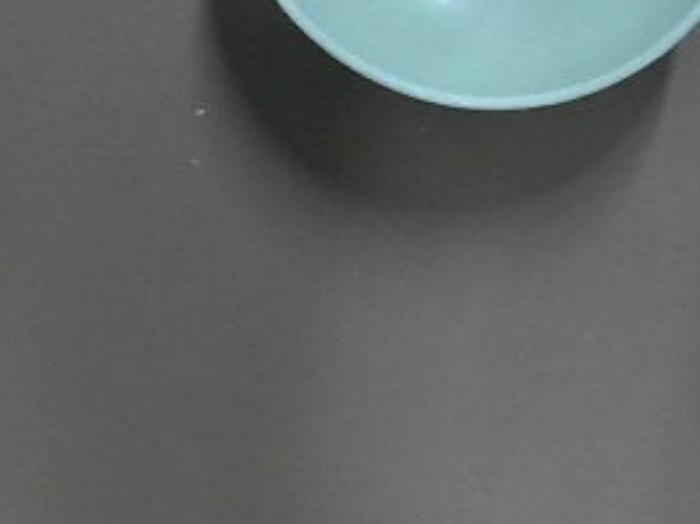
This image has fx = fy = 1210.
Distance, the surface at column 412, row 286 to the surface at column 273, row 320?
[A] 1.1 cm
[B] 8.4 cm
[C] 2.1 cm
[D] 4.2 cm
[D]
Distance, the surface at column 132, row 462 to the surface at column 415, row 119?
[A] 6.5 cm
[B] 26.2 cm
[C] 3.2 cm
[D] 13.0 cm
[D]
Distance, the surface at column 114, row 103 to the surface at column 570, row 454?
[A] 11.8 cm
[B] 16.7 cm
[B]
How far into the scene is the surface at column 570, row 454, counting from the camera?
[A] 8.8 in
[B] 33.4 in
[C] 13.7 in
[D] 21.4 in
[C]
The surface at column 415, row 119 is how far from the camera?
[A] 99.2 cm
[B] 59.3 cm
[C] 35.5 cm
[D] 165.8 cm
[C]
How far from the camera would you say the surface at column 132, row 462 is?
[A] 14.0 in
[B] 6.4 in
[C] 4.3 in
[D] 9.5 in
[A]
